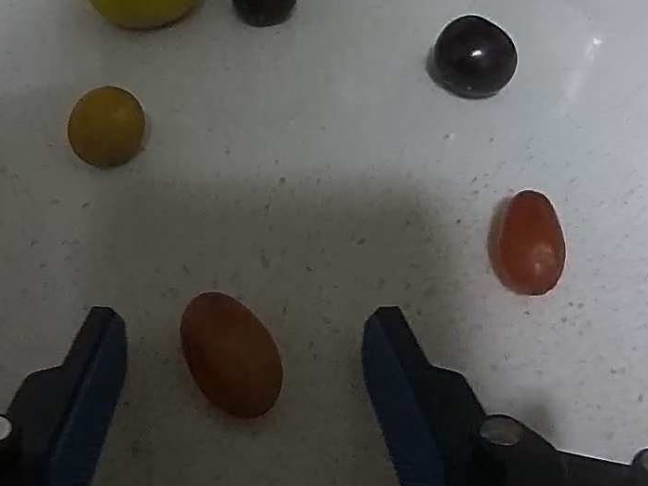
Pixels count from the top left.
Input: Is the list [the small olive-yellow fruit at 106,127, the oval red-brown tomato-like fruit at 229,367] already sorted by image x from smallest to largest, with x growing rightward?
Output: Yes.
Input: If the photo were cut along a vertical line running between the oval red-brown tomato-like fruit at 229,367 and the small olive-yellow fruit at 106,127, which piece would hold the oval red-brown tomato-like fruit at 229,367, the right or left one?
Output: Right.
